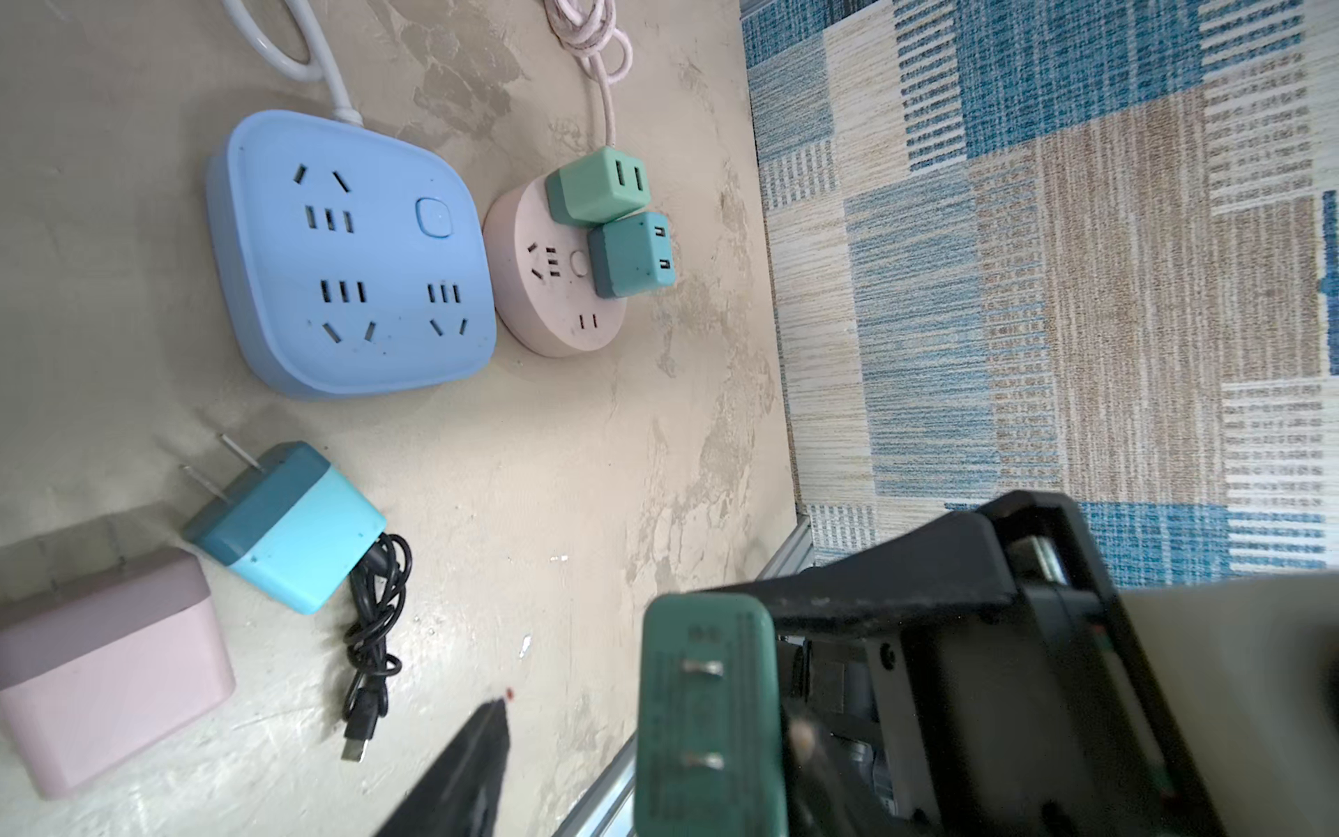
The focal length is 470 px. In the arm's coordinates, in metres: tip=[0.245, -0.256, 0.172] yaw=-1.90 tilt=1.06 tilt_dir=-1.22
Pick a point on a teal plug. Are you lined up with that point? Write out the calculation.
Teal plug: at (630, 245)
Where the gripper would land if it went straight down: (639, 675)
Error right in the image ~ 0.133 m
Error up in the image ~ 0.158 m
Image right, in the arm's axes = (cos(yaw), sin(yaw)) = (cos(-1.90), sin(-1.90)) = (-0.323, -0.946)
Image up, in the arm's axes = (-sin(yaw), cos(yaw)) = (0.946, -0.323)
Move = error right * image right + error up * image up = 0.133 * (-0.323, -0.946) + 0.158 * (0.946, -0.323) = (0.107, -0.177) m
Target = tip + move = (0.245, -0.256) + (0.107, -0.177) = (0.352, -0.433) m
Length of the move = sqrt(0.107**2 + (-0.177)**2) = 0.207 m
Lined up (within 0.02 m)? 0.207 >= 0.02, so no
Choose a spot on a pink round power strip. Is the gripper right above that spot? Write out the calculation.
Pink round power strip: at (565, 321)
Where the gripper would land if it went straight down: (639, 675)
Error right in the image ~ 0.110 m (measured parallel to the ground, though from here the point appears left of the landing spot)
Error up in the image ~ 0.116 m
Image right, in the arm's axes = (cos(yaw), sin(yaw)) = (cos(-1.90), sin(-1.90)) = (-0.323, -0.946)
Image up, in the arm's axes = (-sin(yaw), cos(yaw)) = (0.946, -0.323)
Move = error right * image right + error up * image up = 0.110 * (-0.323, -0.946) + 0.116 * (0.946, -0.323) = (0.074, -0.142) m
Target = tip + move = (0.245, -0.256) + (0.074, -0.142) = (0.319, -0.398) m
Length of the move = sqrt(0.074**2 + (-0.142)**2) = 0.160 m
Lined up (within 0.02 m)? 0.160 >= 0.02, so no
